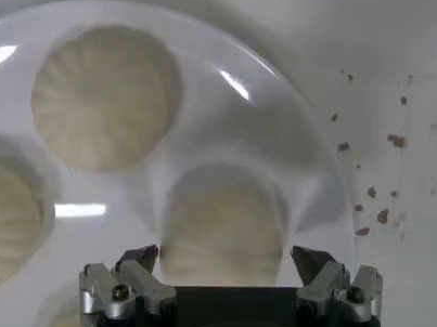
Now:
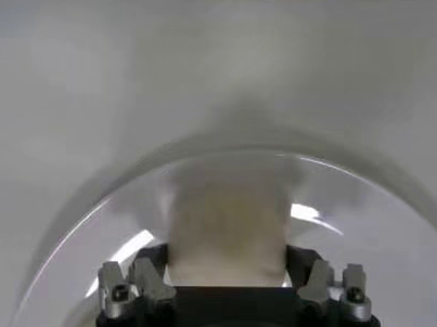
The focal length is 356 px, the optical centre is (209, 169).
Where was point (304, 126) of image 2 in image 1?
[208, 1]
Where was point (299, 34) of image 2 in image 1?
out of view
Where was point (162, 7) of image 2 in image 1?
out of view
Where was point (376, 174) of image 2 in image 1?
[274, 63]
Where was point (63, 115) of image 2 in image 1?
out of view
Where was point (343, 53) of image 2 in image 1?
out of view
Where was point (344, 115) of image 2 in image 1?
out of view
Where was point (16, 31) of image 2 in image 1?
out of view
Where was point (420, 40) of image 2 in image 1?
out of view
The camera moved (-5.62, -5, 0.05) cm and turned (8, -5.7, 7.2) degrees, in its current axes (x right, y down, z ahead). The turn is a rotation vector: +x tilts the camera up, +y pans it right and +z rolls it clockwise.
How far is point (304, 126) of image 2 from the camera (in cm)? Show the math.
Same point in image 1: (208, 1)
Lens distortion: small
Without the rotation = (208, 1) rotated by (-8, 5.7, -7.2) degrees = (226, 57)
Shift in x = 226 - 304 = -78 px
Pixels from centre = 226 - 209 = 17 px
Depth = (focal length * move right - pixels from centre * move ahead) / shift = (356 * (-5.62) - 17 * 0.05) / (-78) = (-2000.72 - 0.85) / (-78) = -2001.57 / (-78) = 25.7 cm
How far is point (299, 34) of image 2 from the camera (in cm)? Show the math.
Same point in image 1: out of view, so can't triangulate
Depth by eye: about 25.9 cm
